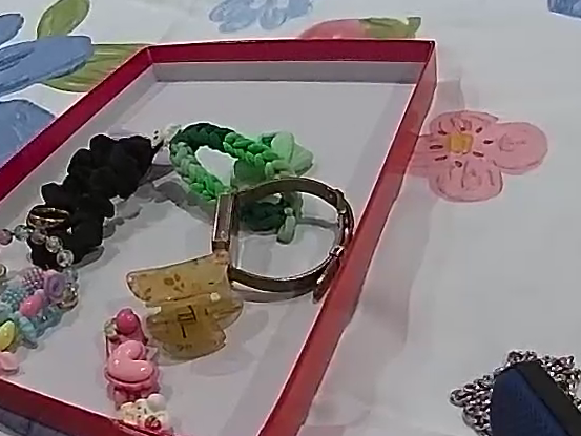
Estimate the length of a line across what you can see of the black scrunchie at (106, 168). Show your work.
Actual span ≈ 7.0 cm
Edges: (53, 234), (146, 137)
Span in pixels = √((146 - 53)² + (234 - 137)²) = 134 px
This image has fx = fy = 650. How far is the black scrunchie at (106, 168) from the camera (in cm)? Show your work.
Distance = focal length × actual span / span in pixels = 650 × 7.0 / 134 = 34.0 cm
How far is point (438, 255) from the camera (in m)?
0.264
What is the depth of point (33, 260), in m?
0.313
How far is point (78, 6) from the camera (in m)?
0.572
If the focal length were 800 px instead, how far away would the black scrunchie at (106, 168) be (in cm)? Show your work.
Distance = focal length × actual span / span in pixels = 800 × 7.0 / 134 = 41.8 cm
